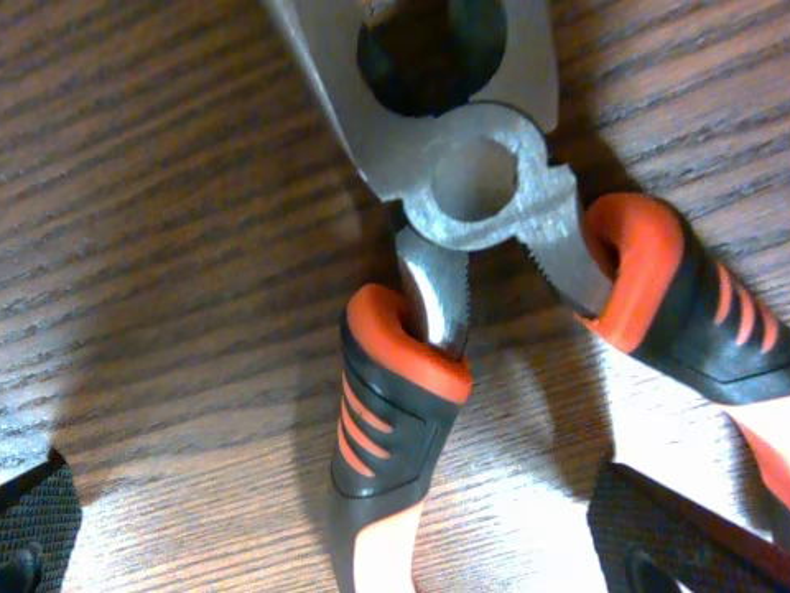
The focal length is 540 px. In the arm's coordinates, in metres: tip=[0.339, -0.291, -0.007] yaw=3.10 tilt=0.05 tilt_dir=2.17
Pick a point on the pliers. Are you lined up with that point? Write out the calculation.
Pliers: at (451, 163)
Going straight down, the gripper lands at: (329, 490)
Gap right in the image ≈ 0.012 m
Gap up in the image ≈ 0.061 m
Image right, in the arm's axes = (cos(yaw), sin(yaw)) = (cos(3.10), sin(3.10)) = (-0.999, 0.042)
Image up, in the arm's axes = (-sin(yaw), cos(yaw)) = (-0.042, -0.999)
Move = gap right × image right + gap up × image up = 0.012 × (-0.999, 0.042) + 0.061 × (-0.042, -0.999) = (-0.015, -0.060) m
Goal = tip + move = (0.339, -0.291) + (-0.015, -0.060) = (0.324, -0.351) m
Distance to move = √((-0.015)² + (-0.060)²) = 0.062 m
Lined up (within 0.02 m)? 0.062 ≥ 0.02, so no
